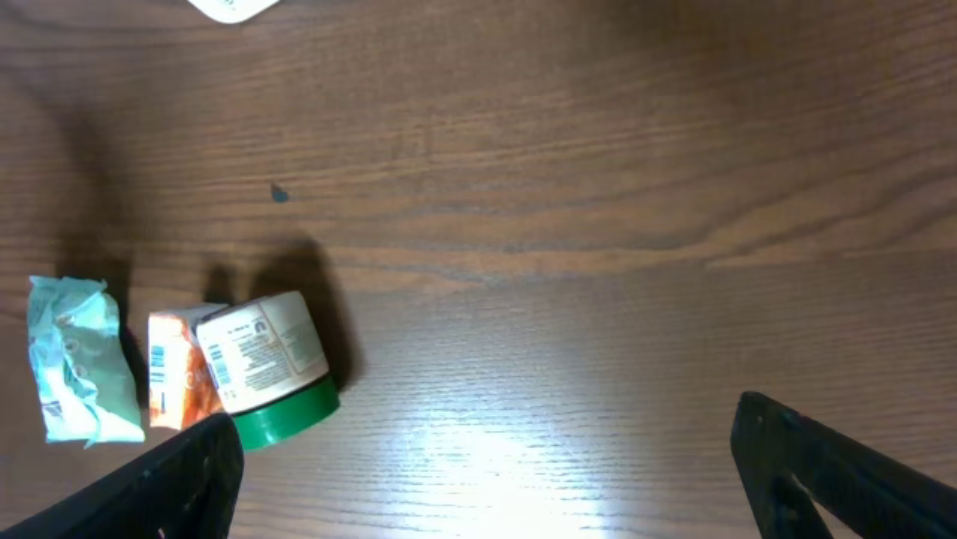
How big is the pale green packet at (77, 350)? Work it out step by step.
True size ≈ 12.3 cm
Opposite edges: (63, 278), (97, 442)
Apparent size = √((97 - 63)² + (442 - 278)²) = 167 px
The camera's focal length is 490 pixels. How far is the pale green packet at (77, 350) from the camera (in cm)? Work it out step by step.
Depth = focal length × true size / apparent size = 490 × 12.3 / 167 = 36.1 cm
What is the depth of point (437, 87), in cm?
31.9
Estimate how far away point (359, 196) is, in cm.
33.2
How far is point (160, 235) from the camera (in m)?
0.36
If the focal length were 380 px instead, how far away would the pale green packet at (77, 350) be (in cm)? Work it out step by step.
Depth = focal length × true size / apparent size = 380 × 12.3 / 167 = 28.0 cm
